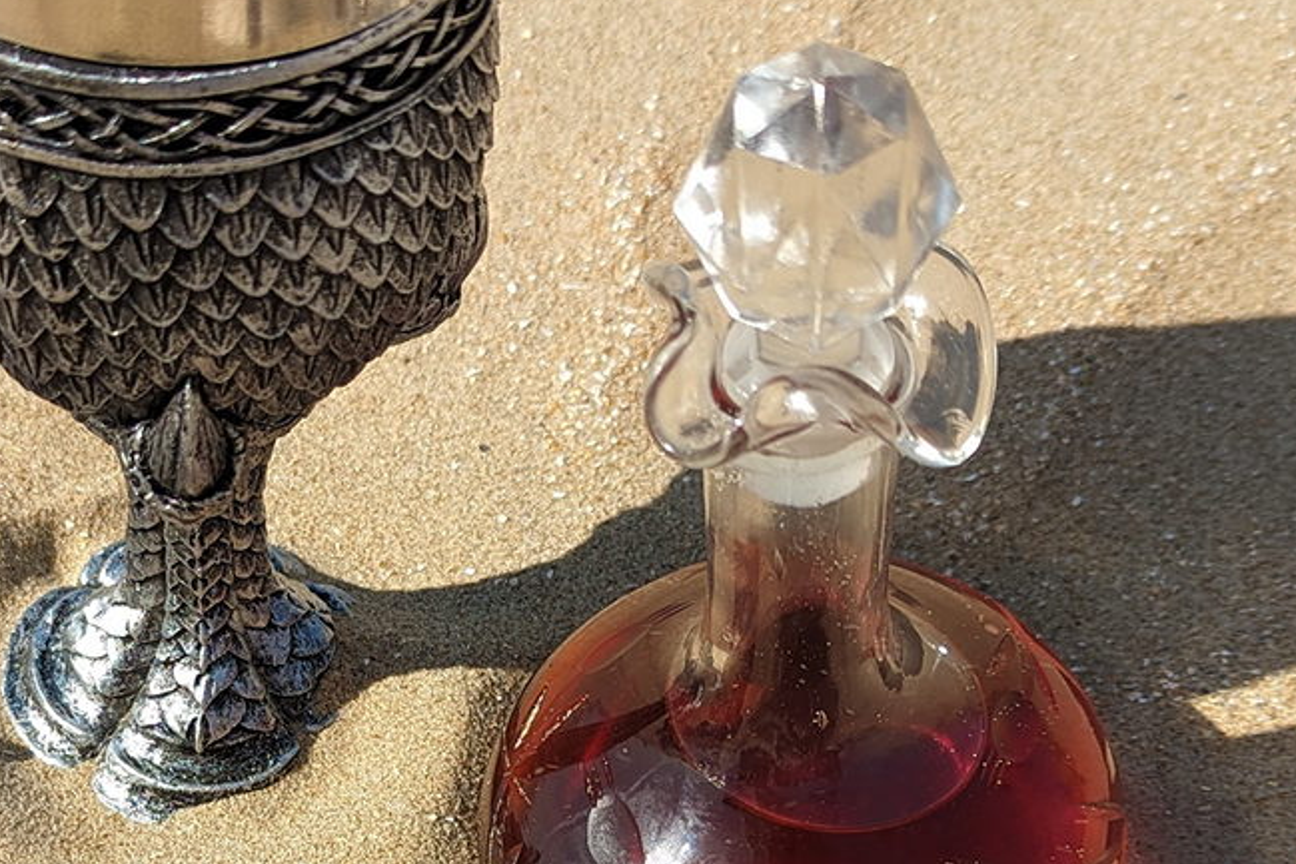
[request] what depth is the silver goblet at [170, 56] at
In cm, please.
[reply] 46.0 centimeters
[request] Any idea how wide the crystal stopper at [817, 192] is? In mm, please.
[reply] 31 millimeters
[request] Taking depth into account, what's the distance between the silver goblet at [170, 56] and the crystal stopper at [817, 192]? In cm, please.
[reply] 7.9 centimeters
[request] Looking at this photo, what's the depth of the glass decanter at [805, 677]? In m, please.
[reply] 0.511 meters
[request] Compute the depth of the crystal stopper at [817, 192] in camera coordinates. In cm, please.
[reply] 43.4 centimeters
